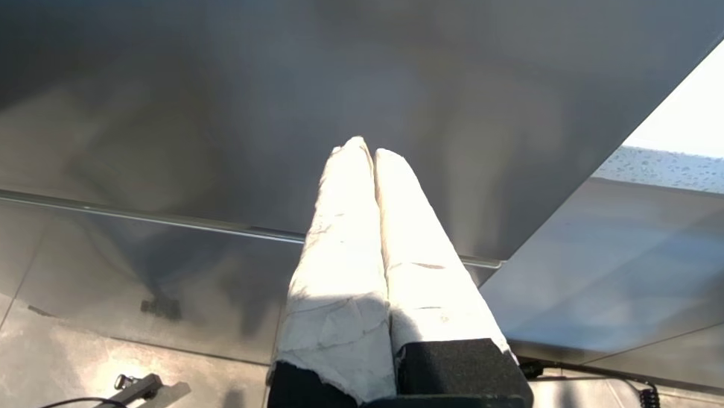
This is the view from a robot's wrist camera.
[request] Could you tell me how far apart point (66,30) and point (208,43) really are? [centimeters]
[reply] 6.0cm
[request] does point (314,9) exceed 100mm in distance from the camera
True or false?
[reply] true
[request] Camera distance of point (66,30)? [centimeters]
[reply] 18.7cm
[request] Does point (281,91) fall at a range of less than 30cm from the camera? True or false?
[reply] true
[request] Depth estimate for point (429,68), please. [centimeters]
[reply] 18.8cm
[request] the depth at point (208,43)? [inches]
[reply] 7.4in
